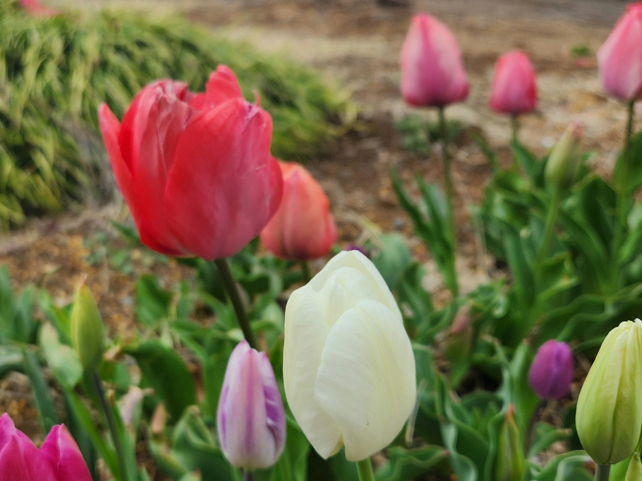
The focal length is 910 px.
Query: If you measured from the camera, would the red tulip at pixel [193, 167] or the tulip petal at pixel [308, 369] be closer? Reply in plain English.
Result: Comparing the red tulip at pixel [193, 167] and the tulip petal at pixel [308, 369], the smaller distance from the camera belongs to the tulip petal.
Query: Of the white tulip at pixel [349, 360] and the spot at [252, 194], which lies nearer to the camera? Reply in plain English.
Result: Between the spot at [252, 194] and the white tulip at pixel [349, 360], the nearer to the camera turns out to be the white tulip at pixel [349, 360].
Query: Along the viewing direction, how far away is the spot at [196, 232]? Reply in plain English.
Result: Measured from the camera, the spot at [196, 232] is 32.2 cm away.
